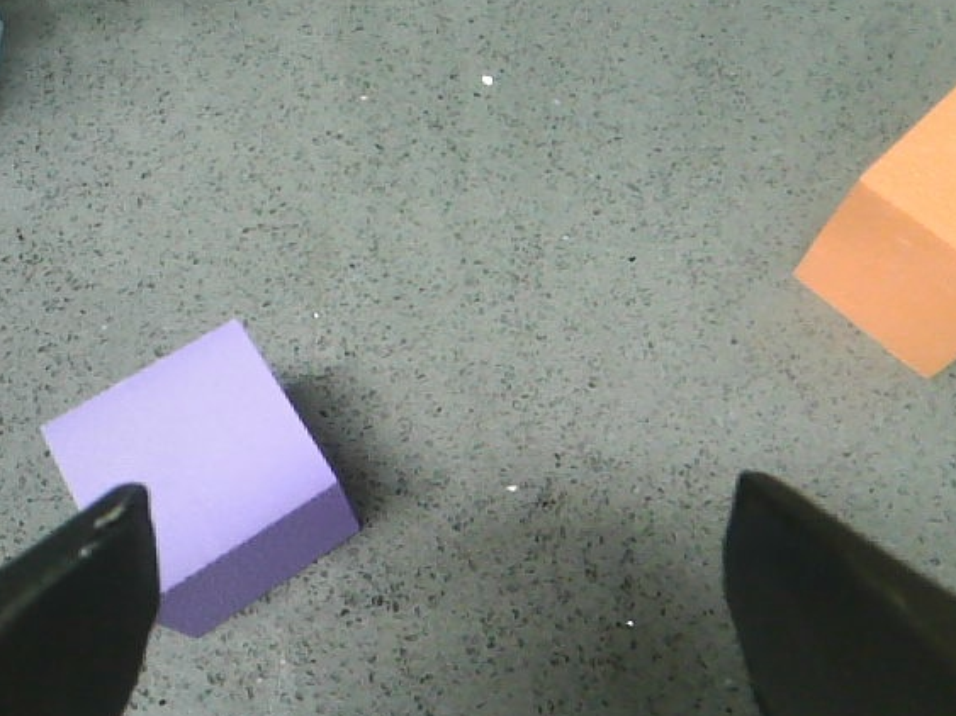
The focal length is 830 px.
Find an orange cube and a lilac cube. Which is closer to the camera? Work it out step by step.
Orange cube: at (897, 260), depth ≈ 27.3 cm
Lilac cube: at (202, 426), depth ≈ 23.2 cm
Compare the depths: 23.2 < 27.3
Answer: lilac cube
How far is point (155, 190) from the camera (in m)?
0.339
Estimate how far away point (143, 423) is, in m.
0.232
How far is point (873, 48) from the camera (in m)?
0.368
